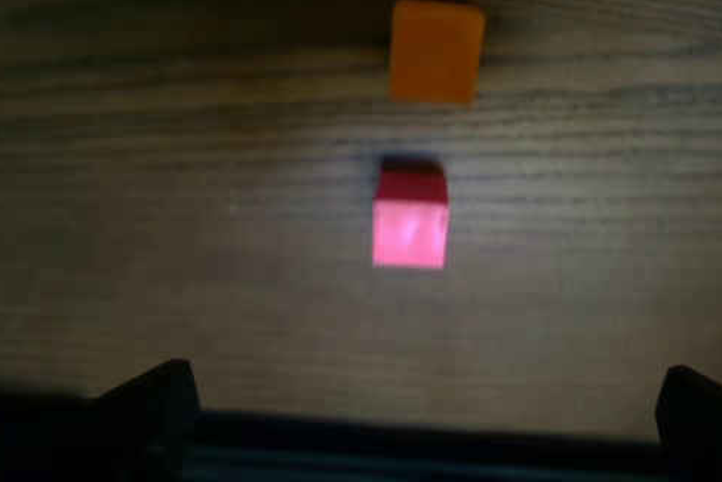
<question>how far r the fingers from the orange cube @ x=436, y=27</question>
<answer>9.4 cm.</answer>
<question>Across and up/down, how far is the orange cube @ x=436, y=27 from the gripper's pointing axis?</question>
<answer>0.1 cm left, 6.2 cm up.</answer>
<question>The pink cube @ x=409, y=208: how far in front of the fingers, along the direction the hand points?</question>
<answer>7.1 cm.</answer>
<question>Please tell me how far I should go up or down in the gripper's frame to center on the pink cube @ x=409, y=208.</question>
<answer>0.7 cm up.</answer>
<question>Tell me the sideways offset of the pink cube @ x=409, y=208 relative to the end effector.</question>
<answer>0.8 cm left.</answer>
